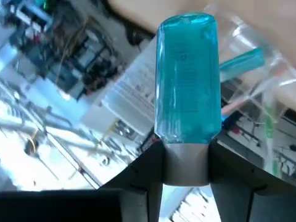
Shift the hand to face the blue tube at pixel <187, 80>: how much over and up or down? Answer in a sentence.
Answer:
The planar move that aligns the end effector with the blue tube at pixel <187, 80> is 0.0 centimeters to the right and 3.7 centimeters up.
